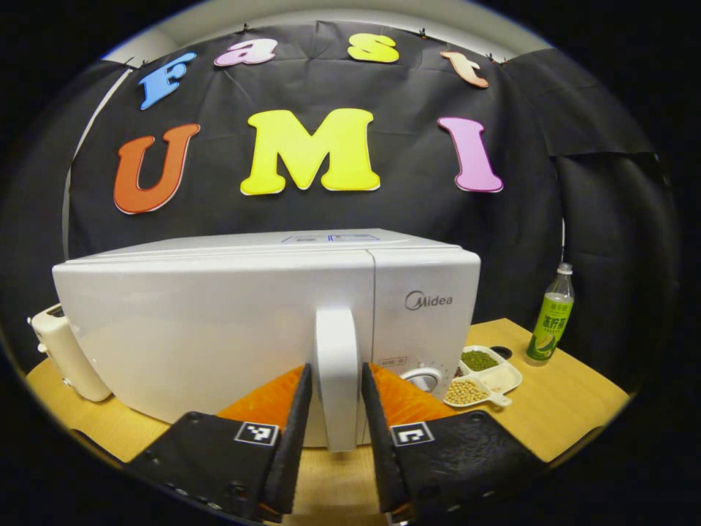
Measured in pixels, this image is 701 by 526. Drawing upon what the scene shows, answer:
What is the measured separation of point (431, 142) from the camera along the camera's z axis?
21.22 inches

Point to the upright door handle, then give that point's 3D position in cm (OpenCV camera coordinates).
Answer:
(338, 380), at (-0.6, 6.5, 10.2)

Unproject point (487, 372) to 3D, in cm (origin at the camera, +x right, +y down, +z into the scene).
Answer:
(21.2, 19.0, 27.7)

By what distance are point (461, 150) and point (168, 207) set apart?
802 millimetres

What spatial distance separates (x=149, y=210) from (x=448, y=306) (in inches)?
26.24

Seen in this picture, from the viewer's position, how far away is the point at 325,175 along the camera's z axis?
0.51m

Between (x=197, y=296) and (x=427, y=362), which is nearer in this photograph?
(x=197, y=296)

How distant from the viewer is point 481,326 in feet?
1.50

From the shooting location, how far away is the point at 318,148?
504 mm

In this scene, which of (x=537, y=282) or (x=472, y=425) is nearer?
(x=472, y=425)

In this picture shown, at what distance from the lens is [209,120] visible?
17.07 inches

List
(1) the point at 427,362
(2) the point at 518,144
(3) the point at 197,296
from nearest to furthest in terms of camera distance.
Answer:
1. (3) the point at 197,296
2. (1) the point at 427,362
3. (2) the point at 518,144

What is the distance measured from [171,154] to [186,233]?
26.4 cm

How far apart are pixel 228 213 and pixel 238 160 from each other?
0.15 meters

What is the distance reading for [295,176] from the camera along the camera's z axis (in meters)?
0.50

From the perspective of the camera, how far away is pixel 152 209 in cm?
42.1

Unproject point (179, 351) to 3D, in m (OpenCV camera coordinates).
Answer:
(-0.115, 0.068, 0.116)

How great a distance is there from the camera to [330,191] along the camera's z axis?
52.0cm
